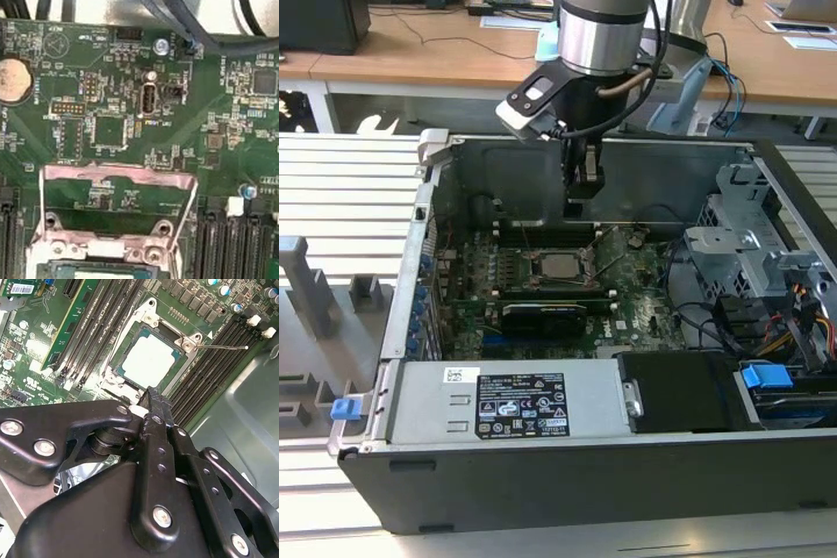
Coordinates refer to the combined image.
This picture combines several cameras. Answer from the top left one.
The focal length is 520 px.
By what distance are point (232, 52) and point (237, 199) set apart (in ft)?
0.221

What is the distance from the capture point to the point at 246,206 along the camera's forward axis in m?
0.245

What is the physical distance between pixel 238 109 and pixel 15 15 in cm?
12.0

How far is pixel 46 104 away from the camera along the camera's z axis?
0.250 meters

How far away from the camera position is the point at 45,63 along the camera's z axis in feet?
0.823

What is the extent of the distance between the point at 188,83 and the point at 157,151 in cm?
3.6

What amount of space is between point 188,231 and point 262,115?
0.067 meters

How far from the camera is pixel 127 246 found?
246 millimetres

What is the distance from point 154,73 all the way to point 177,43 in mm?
24

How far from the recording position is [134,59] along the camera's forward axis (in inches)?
10.07

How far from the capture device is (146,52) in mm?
257

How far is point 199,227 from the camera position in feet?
0.828

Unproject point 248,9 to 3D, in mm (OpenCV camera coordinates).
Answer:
(52, -62, 264)

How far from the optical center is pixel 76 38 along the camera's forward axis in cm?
25.3

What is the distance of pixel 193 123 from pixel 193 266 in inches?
2.74

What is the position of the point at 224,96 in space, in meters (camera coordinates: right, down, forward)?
(0.041, -0.021, 0.260)

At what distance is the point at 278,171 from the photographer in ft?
0.857

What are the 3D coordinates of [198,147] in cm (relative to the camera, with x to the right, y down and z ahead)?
(2.8, 0.4, 25.7)
